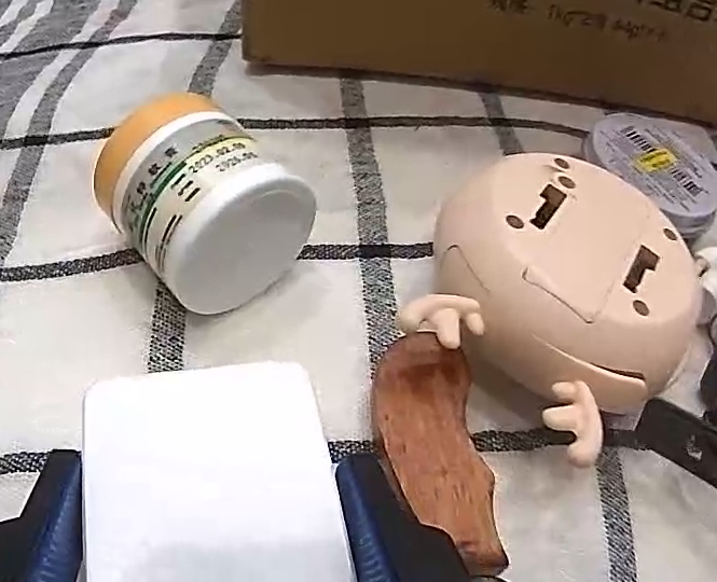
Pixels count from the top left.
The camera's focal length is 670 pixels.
Query: what depth is pixel (190, 329) at
Measure in inches.
Result: 6.1
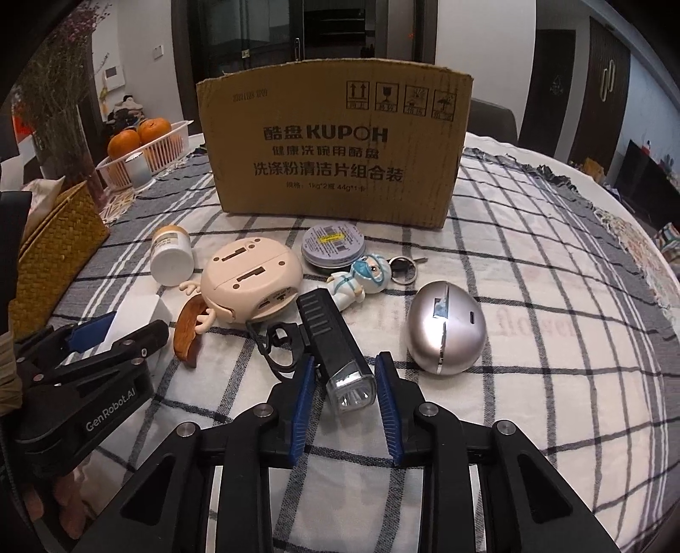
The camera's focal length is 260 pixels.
Query: what depth is pixel (452, 245) at
Measure in inches.
Result: 8.9
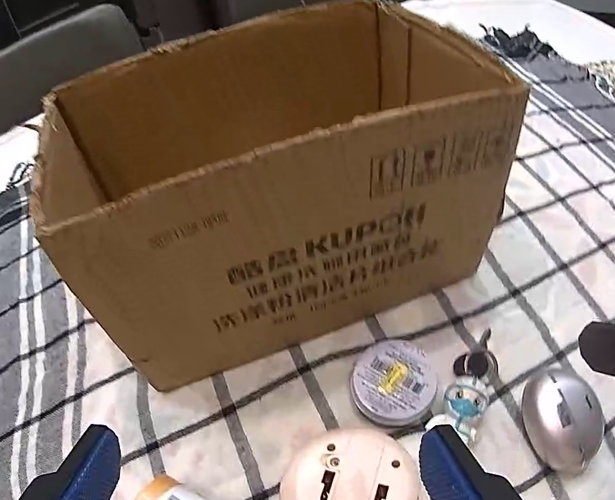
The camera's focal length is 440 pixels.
Query: what depth is pixel (498, 381) at
Measure in inches.
Result: 9.6
